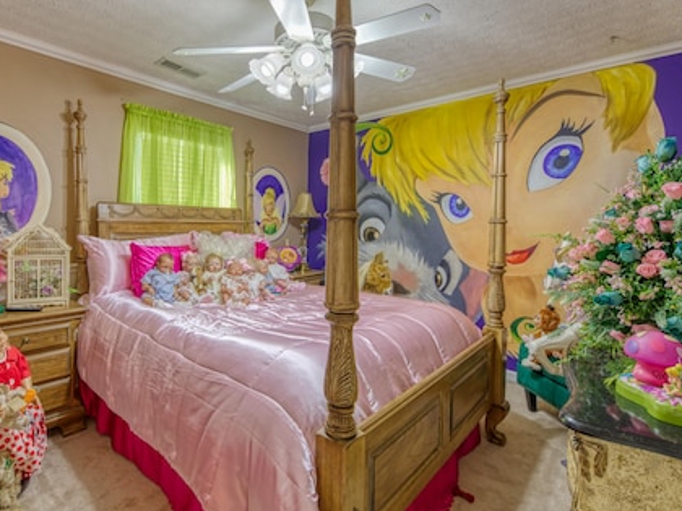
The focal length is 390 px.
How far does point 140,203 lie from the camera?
3.03 meters

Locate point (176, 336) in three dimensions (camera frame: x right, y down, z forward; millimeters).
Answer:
(-851, 411, 1861)

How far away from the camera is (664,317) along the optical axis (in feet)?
4.07

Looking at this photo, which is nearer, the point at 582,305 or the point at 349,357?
the point at 349,357

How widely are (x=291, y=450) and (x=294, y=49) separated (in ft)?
5.81

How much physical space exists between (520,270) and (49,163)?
3.94m

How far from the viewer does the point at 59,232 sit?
2599 mm

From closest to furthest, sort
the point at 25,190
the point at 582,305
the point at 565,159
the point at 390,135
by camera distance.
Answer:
the point at 582,305 → the point at 25,190 → the point at 565,159 → the point at 390,135

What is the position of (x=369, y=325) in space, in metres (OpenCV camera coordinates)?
(0.11, 0.35, 2.02)

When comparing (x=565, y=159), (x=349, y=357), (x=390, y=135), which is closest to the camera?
(x=349, y=357)

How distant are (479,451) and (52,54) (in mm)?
3929

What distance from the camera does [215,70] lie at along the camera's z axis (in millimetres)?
2950

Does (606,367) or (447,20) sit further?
(447,20)

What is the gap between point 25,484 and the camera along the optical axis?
176cm

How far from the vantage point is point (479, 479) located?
2.32 metres

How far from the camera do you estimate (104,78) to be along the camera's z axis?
2763 millimetres

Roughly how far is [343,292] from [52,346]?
2081mm

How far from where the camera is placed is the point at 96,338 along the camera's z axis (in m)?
2.17

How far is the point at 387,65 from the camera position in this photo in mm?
2089

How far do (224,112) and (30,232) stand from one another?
221cm

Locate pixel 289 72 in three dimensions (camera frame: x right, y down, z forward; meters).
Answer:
(-0.28, -0.94, 1.93)

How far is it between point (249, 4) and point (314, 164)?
278 cm

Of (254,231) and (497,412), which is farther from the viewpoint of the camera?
(254,231)
